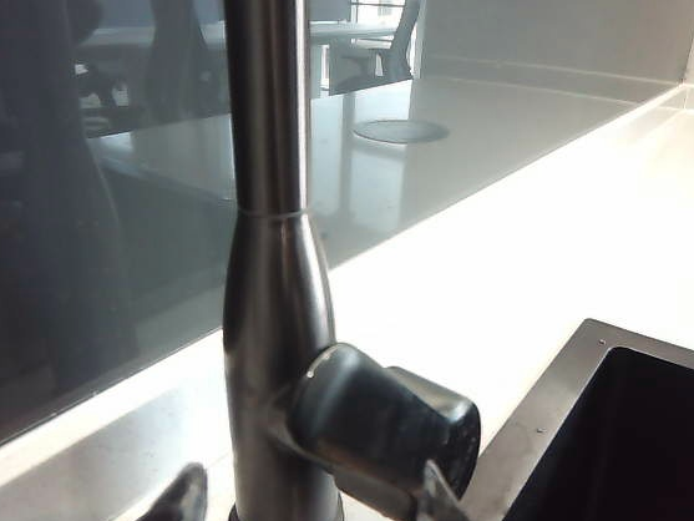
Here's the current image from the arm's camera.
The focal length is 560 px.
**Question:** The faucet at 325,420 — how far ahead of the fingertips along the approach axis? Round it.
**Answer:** 0.05 meters.

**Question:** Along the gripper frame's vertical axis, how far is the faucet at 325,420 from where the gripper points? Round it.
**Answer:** Down 0.04 meters.

